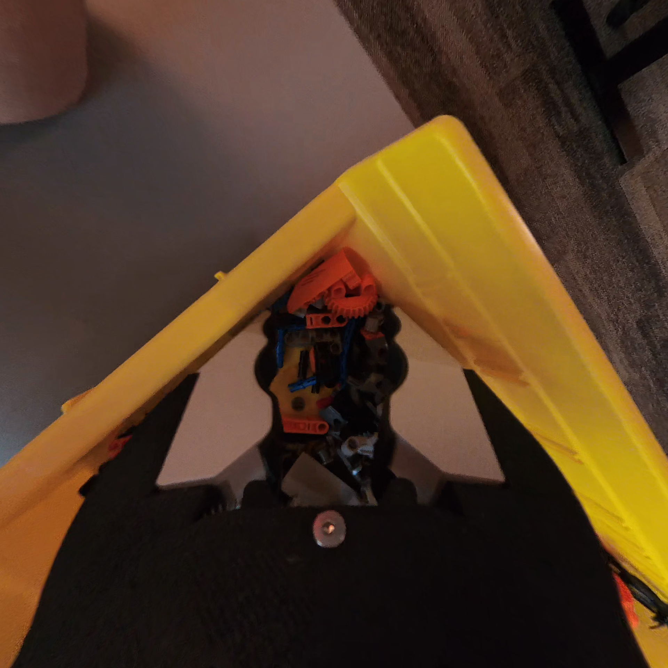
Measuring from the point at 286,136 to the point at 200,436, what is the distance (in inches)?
6.10

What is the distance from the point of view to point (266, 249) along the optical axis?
0.362 ft

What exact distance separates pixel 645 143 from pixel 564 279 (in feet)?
1.83

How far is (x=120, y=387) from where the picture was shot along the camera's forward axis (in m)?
0.11

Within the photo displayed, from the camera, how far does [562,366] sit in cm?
8.8

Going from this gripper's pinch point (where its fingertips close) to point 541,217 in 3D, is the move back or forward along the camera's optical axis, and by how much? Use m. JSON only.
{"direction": "forward", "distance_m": 0.816}

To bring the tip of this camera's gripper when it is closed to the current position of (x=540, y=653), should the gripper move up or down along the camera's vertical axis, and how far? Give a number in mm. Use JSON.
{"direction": "down", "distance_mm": 56}

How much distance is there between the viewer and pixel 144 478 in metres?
0.06

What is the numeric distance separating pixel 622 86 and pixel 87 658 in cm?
163.0

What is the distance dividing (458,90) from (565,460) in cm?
112.0

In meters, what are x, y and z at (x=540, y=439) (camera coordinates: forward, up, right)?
(0.134, -0.051, 0.099)

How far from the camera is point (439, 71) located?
0.84m

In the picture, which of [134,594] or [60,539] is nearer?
[134,594]

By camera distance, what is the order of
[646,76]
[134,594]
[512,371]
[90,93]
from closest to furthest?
[134,594]
[512,371]
[90,93]
[646,76]

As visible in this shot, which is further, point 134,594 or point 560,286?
point 560,286

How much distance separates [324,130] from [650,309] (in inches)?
61.96

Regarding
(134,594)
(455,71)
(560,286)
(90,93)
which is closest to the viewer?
(134,594)

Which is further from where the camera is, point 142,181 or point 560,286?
point 142,181

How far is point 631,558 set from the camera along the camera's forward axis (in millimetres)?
147

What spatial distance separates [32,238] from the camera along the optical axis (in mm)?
137

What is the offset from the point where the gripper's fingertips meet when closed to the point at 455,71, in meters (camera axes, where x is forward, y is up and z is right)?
(0.697, 0.784, 0.370)

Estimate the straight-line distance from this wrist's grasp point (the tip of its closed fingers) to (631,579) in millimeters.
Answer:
223

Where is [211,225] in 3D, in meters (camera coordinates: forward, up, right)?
(0.150, 0.058, -0.066)

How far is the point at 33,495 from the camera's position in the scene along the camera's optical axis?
11.1 centimetres

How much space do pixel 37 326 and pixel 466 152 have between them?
0.658 ft

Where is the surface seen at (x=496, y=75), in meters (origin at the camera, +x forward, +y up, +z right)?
(0.874, 0.806, 0.506)

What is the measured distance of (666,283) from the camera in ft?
3.61
